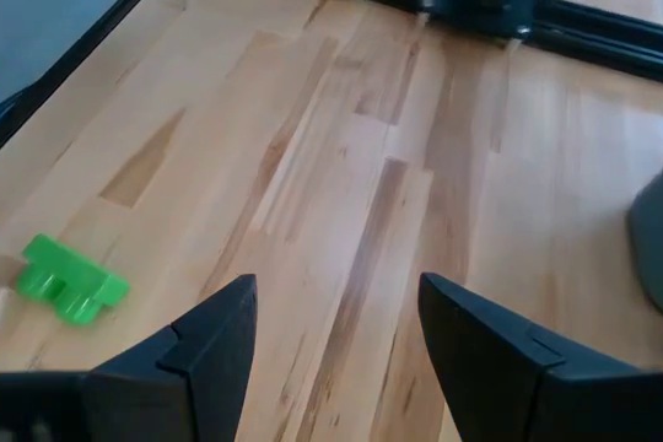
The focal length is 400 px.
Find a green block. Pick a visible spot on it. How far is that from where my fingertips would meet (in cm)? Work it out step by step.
Where the fingertips would meet: at (343, 290), depth ~ 10.9 cm
Green block: at (64, 280), depth ~ 26.1 cm
Forward = object depth - fingertip depth = 26.1 - 10.9 = 15.2 cm
Right of the fingertips ~ -16.9 cm
Down from the fingertips ~ 1.9 cm
Total distance = sqrt(forward**2 + right**2 + down**2) = sqrt(15.2**2 + (-16.9)**2 + 1.9**2) = 22.8 cm
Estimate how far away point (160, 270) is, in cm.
29.8
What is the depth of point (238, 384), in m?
0.087
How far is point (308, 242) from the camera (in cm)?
31.9
